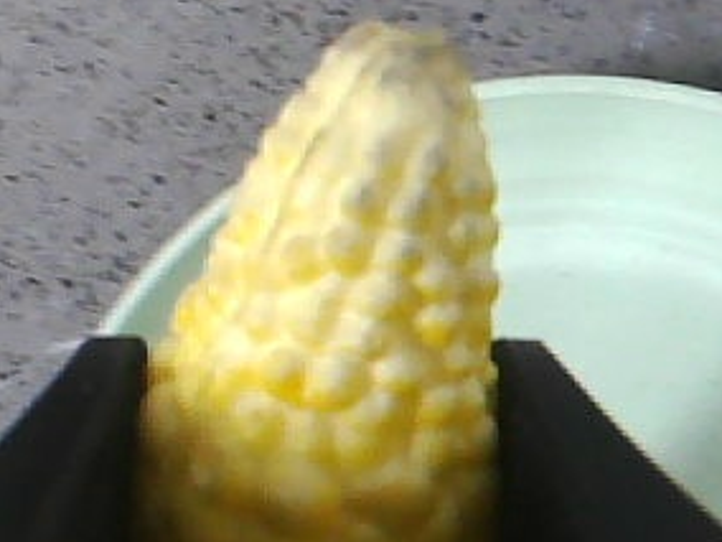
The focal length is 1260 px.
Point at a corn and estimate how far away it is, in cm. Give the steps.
Pixel: (316, 423)
Opposite edges: (148, 395), (491, 395)
Span in the image = 491 - 148 = 343 px
Actual span ≈ 2.9 cm
Distance = focal length · actual span / span in the image = 1260 · 2.9 / 343 = 10.7 cm
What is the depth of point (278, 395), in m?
0.10
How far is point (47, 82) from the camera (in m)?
0.27
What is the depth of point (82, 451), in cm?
9.4
